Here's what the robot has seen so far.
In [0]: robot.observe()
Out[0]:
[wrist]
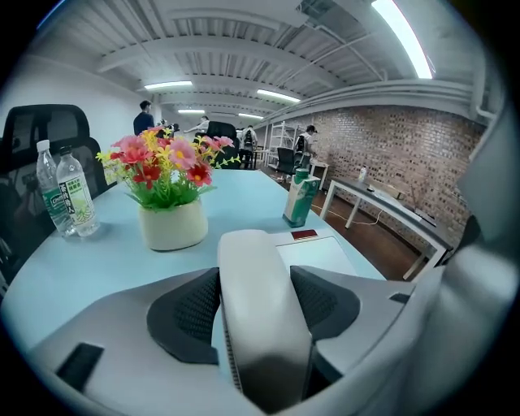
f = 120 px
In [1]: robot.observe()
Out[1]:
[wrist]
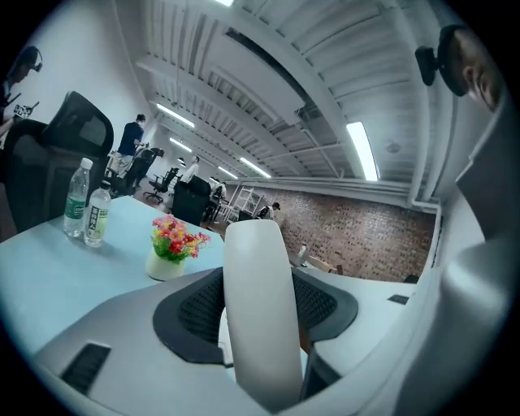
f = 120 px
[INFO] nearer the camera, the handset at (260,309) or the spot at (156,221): the handset at (260,309)
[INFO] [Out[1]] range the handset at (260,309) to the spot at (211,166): 604.4 cm
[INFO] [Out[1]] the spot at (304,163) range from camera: 348.6 cm
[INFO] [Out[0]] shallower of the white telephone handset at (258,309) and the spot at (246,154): the white telephone handset at (258,309)
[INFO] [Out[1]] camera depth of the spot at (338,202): 297.4 cm
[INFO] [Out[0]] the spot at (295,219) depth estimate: 28.1 cm
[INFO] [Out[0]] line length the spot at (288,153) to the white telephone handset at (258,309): 305.7 cm
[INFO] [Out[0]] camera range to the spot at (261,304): 7.1 cm
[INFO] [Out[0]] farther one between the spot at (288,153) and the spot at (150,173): the spot at (288,153)
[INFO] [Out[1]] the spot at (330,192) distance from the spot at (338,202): 34.7 cm
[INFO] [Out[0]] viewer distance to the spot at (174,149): 10.7 cm
